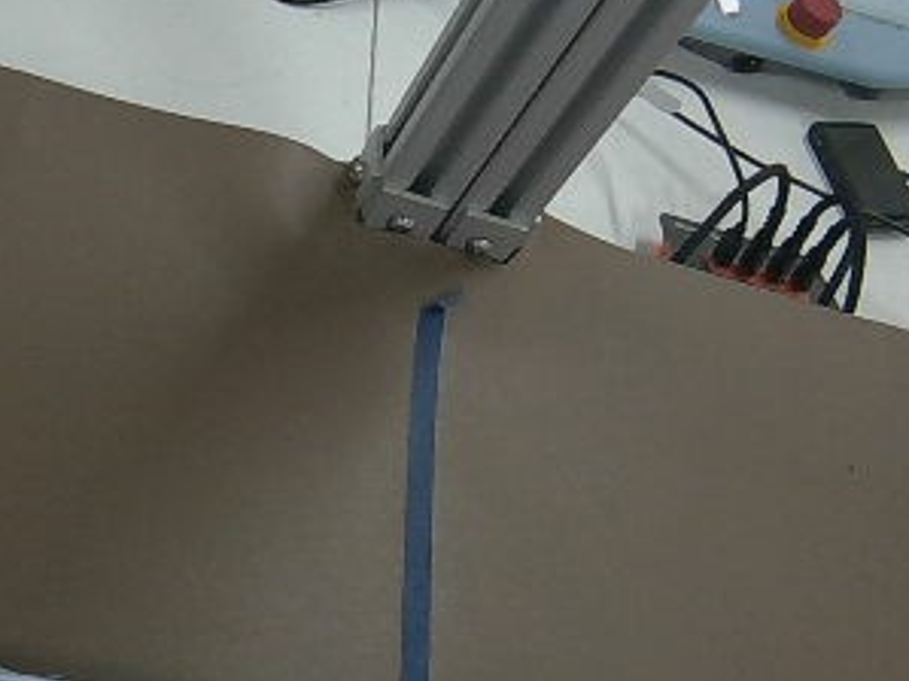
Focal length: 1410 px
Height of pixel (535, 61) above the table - 10.1 cm.
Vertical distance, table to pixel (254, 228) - 0.0 cm.
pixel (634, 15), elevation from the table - 13.0 cm.
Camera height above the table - 40.2 cm.
